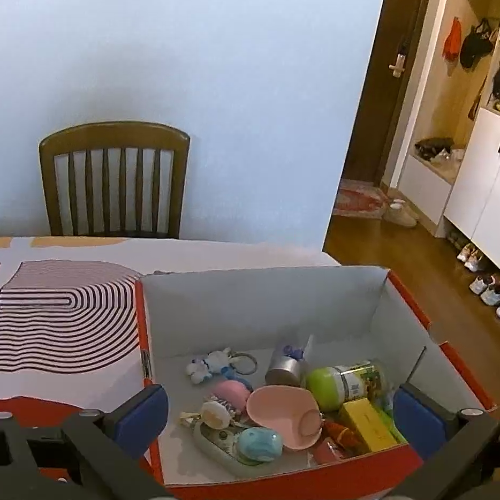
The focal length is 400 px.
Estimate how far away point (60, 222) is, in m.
1.110
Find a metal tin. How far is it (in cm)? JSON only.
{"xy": [286, 368], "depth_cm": 39.9}
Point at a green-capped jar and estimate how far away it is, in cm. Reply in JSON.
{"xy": [347, 379], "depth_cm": 39.2}
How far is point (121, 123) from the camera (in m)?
1.032
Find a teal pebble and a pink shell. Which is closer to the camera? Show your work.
Teal pebble: at (259, 444), depth ≈ 32.4 cm
Pink shell: at (283, 416), depth ≈ 37.9 cm
Compare the depths: 32.4 < 37.9
Answer: teal pebble
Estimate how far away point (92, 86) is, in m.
0.964
